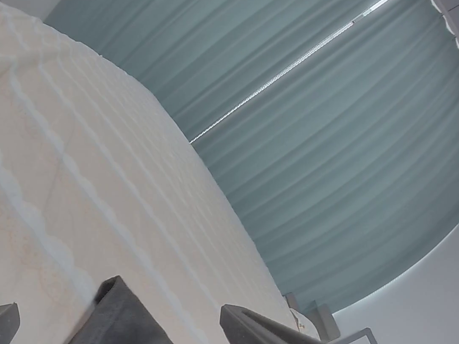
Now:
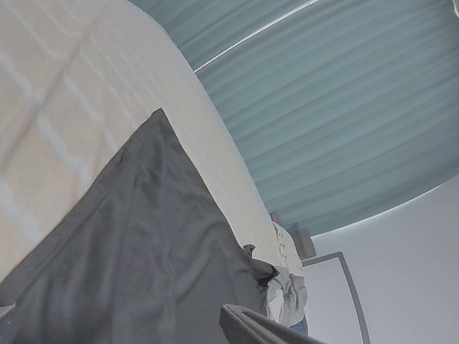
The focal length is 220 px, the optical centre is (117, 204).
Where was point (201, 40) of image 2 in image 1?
[197, 107]
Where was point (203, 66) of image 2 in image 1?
[200, 135]
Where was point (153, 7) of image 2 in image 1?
[143, 73]
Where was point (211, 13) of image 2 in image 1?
[207, 76]
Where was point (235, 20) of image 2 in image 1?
[233, 82]
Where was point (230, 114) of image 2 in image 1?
[233, 188]
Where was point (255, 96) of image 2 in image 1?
[261, 165]
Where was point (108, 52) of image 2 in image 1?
[0, 132]
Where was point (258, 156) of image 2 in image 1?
[268, 233]
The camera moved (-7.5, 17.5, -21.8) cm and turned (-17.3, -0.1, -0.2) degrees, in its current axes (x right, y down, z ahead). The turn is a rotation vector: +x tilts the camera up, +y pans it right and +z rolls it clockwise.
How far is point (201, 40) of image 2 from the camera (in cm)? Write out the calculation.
Same point in image 1: (197, 107)
Lens distortion: too large to triangulate
Depth ≈ 125.5 cm
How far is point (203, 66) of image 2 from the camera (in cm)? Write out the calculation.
Same point in image 1: (200, 135)
Lens distortion: too large to triangulate
Depth ≈ 134.3 cm
